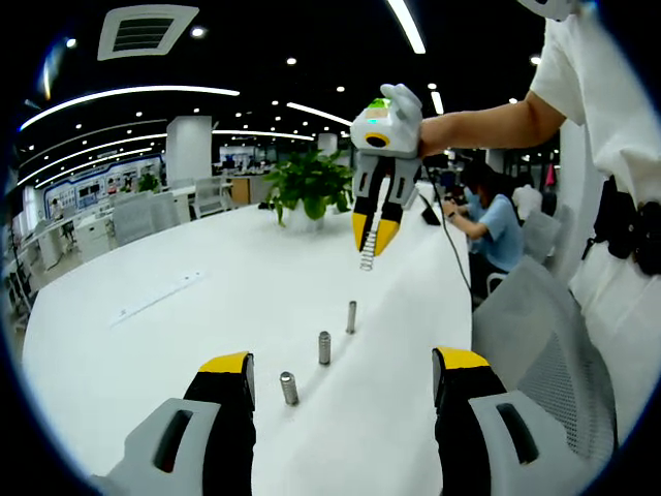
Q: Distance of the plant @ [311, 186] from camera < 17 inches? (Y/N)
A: N
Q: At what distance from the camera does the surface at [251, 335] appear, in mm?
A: about 314 millimeters
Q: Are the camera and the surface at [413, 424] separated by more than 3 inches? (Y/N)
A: Y
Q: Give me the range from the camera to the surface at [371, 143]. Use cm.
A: about 23 centimeters
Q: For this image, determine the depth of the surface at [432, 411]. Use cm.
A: about 20 centimeters
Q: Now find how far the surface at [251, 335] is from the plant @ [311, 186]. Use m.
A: about 0.50 meters
